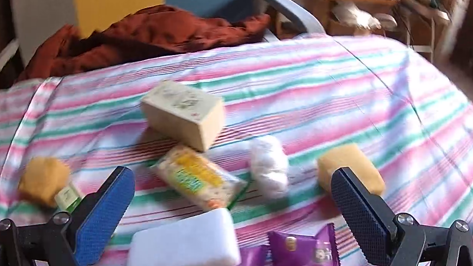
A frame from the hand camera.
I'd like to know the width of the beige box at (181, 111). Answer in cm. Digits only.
7.0
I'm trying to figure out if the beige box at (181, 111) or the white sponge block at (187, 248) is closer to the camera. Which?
white sponge block
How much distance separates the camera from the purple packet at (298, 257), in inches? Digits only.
6.2
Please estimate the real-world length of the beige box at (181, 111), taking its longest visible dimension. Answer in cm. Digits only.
10.8
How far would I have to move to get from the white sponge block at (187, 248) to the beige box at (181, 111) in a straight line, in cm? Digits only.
15.7
